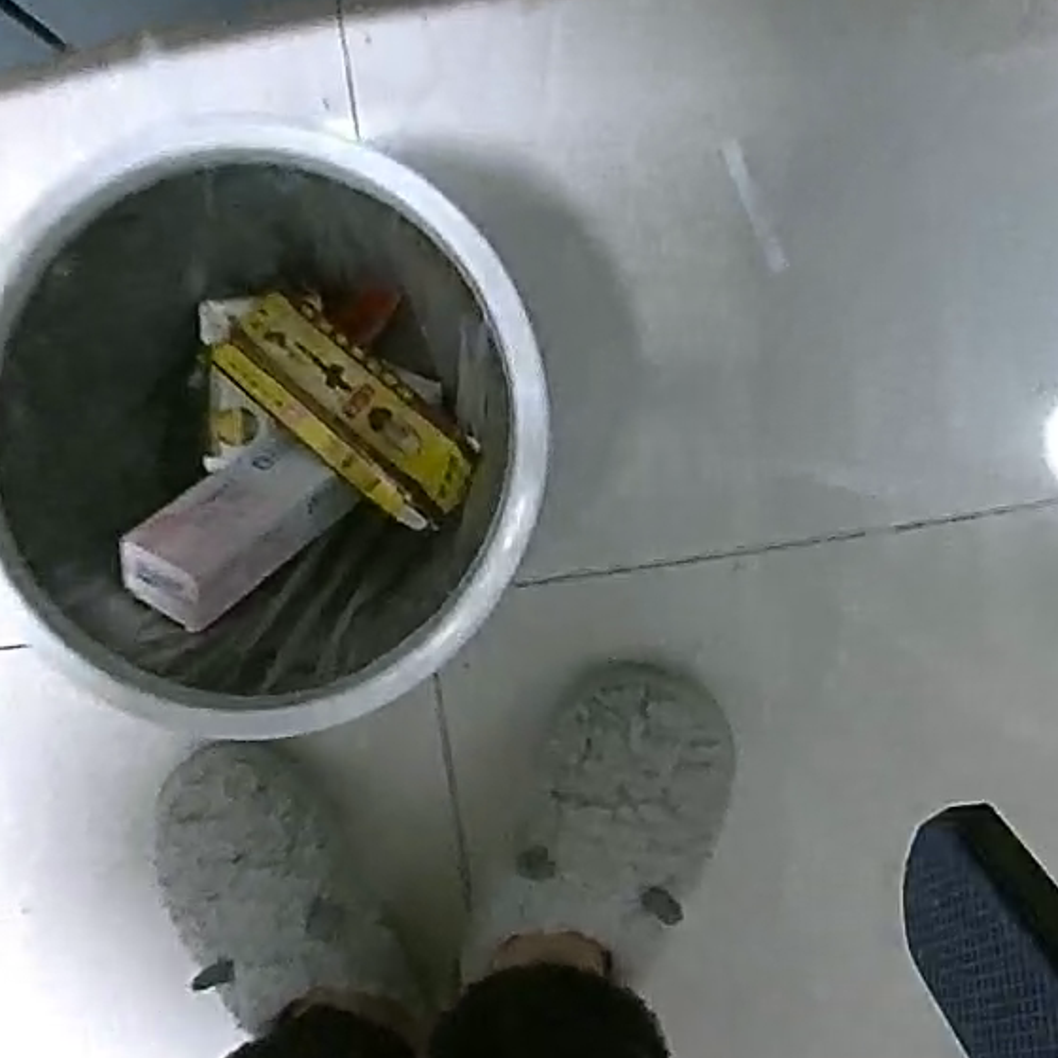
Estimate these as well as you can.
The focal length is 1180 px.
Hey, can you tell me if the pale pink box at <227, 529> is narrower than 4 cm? Nope.
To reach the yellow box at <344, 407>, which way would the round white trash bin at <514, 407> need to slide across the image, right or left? left
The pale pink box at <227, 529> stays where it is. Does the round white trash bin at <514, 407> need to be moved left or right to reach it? left
